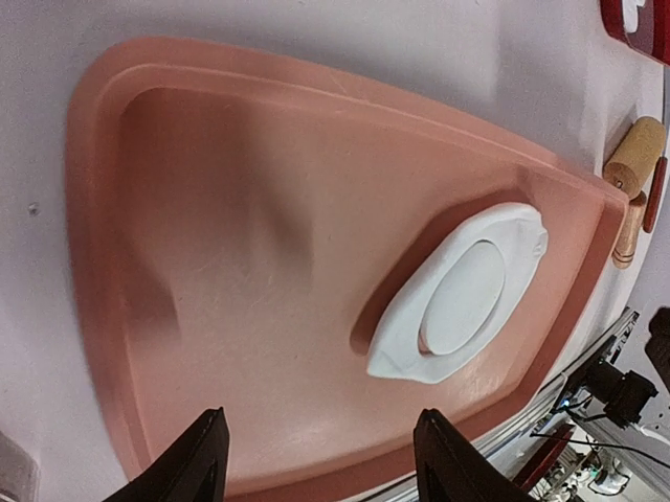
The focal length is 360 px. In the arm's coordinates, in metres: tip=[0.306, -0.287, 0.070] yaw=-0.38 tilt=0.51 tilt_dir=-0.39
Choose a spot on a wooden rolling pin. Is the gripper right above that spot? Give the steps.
Wooden rolling pin: pixel (631, 164)
Going straight down, the gripper lands at: (264, 330)
Gap right in the image ~ 0.308 m
Gap up in the image ~ 0.050 m
Image right, in the arm's axes = (cos(yaw), sin(yaw)) = (cos(-0.38), sin(-0.38)) = (0.929, -0.371)
Image up, in the arm's axes = (-sin(yaw), cos(yaw)) = (0.371, 0.929)
Move = gap right * image right + gap up * image up = 0.308 * (0.929, -0.371) + 0.050 * (0.371, 0.929) = (0.305, -0.068) m
Goal = tip + move = (0.306, -0.287) + (0.305, -0.068) = (0.611, -0.355) m
Distance to move = sqrt(0.305**2 + (-0.068)**2) = 0.312 m
Lined up (within 0.02 m)? 0.312 >= 0.02, so no
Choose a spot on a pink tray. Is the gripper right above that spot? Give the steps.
Pink tray: pixel (259, 198)
Going straight down, the gripper lands at: (264, 330)
Gap right in the image ~ 0.004 m
Gap up in the image ~ 0.052 m
Image right, in the arm's axes = (cos(yaw), sin(yaw)) = (cos(-0.38), sin(-0.38)) = (0.929, -0.371)
Image up, in the arm's axes = (-sin(yaw), cos(yaw)) = (0.371, 0.929)
Move = gap right * image right + gap up * image up = 0.004 * (0.929, -0.371) + 0.052 * (0.371, 0.929) = (0.023, 0.047) m
Goal = tip + move = (0.306, -0.287) + (0.023, 0.047) = (0.329, -0.240) m
Distance to move = sqrt(0.023**2 + 0.047**2) = 0.052 m
Lined up (within 0.02 m)? 0.052 >= 0.02, so no
